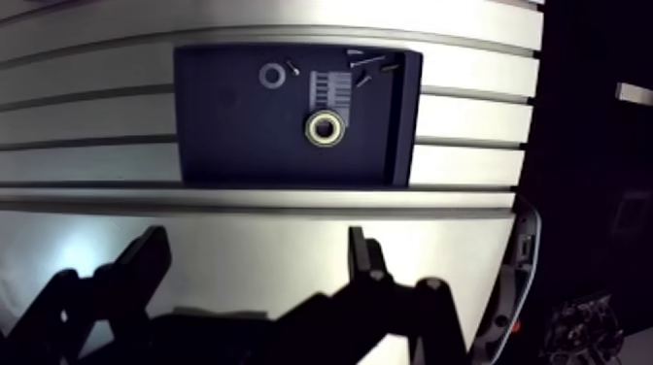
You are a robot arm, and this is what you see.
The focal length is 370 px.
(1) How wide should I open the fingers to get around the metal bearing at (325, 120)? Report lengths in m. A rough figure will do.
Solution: Close to 0.03 m.
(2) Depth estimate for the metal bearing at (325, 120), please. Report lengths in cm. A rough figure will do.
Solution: I'd estimate 33 cm.
